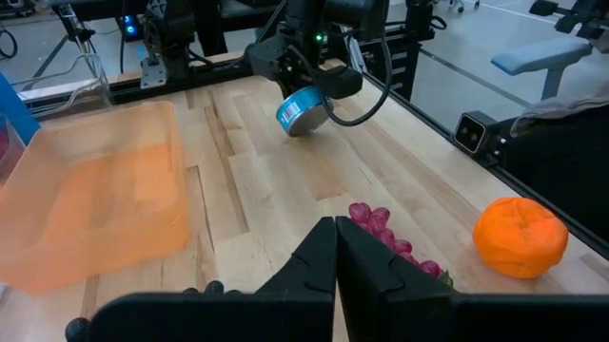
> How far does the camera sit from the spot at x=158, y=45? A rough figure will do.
59 cm
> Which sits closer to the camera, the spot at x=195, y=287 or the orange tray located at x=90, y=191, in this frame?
the spot at x=195, y=287
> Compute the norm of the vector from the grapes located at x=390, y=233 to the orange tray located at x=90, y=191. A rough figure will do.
41 cm
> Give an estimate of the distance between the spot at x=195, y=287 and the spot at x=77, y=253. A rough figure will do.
12 cm
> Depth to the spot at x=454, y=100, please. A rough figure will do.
229 cm
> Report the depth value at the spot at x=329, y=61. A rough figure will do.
73 cm
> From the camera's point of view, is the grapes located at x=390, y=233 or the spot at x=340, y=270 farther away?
the grapes located at x=390, y=233
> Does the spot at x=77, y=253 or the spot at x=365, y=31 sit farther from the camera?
the spot at x=365, y=31
